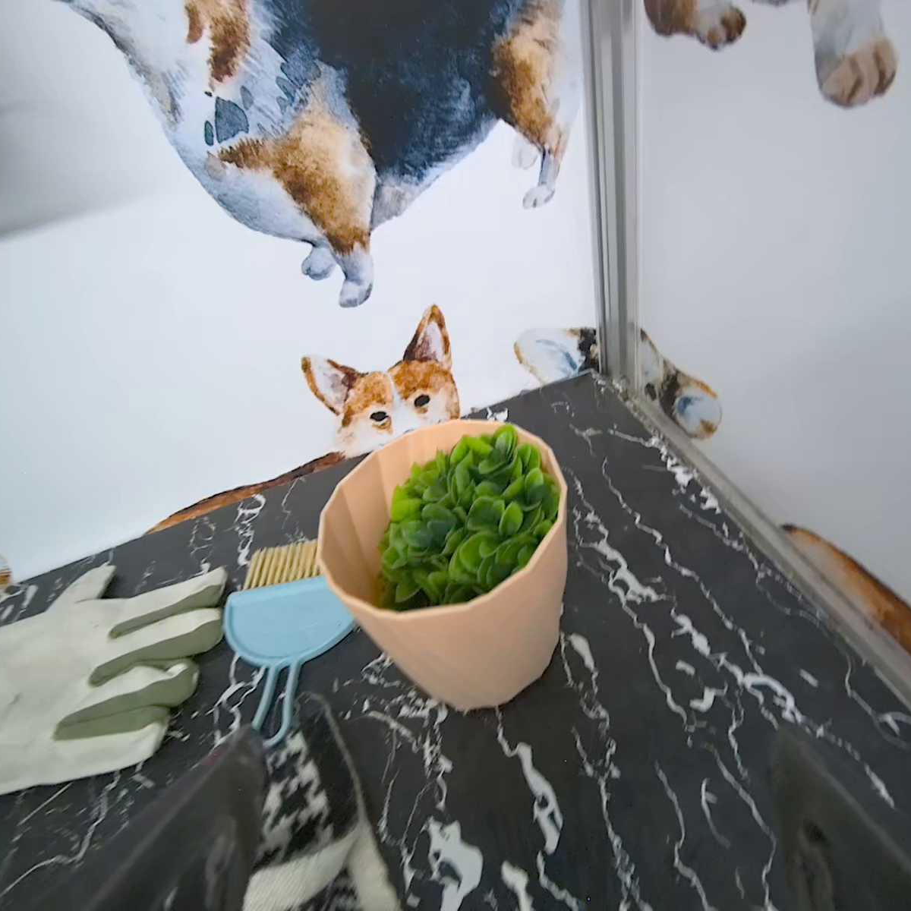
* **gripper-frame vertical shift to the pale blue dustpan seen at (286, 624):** Down: 18 centimeters.
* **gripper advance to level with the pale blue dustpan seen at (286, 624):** 22 centimeters.
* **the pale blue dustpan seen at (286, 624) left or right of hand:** Left.
